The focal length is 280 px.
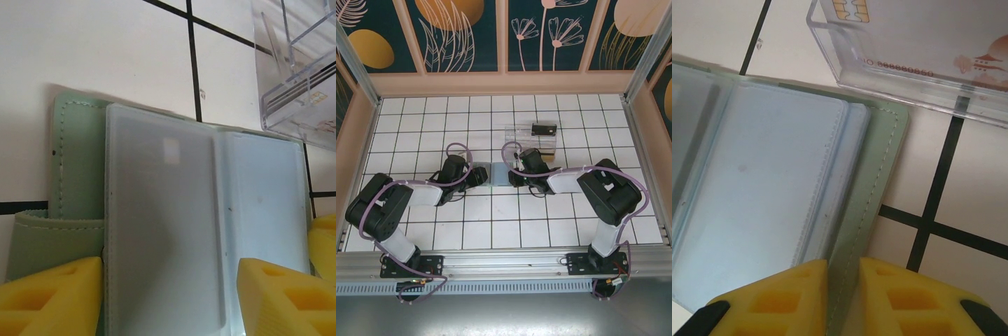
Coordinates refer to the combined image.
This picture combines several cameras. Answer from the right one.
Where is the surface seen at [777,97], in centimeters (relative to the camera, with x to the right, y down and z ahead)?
(-2.5, -2.9, 11.2)

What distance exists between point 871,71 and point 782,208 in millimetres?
62

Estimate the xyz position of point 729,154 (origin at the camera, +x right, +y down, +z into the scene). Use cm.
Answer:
(-4.6, -0.6, 11.4)

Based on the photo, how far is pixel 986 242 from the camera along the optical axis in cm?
8.2

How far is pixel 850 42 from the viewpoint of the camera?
9.0 centimetres

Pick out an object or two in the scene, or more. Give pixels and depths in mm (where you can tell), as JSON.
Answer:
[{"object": "clear plastic tray", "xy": [908, 82]}, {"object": "card", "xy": [1006, 56], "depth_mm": 70}]

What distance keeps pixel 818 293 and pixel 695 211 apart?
0.073m

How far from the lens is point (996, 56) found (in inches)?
2.79

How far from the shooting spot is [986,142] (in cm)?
8.7

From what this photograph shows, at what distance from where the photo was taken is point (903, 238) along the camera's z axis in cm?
9.1

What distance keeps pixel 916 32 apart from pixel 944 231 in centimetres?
6.0

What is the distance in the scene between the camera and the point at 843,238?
0.316ft

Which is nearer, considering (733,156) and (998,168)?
(998,168)

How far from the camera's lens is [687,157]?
12.3 cm

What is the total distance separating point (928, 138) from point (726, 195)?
0.262 feet

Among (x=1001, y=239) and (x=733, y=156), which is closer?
(x=1001, y=239)

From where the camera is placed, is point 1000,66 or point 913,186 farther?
point 913,186

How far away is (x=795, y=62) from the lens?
0.398 ft
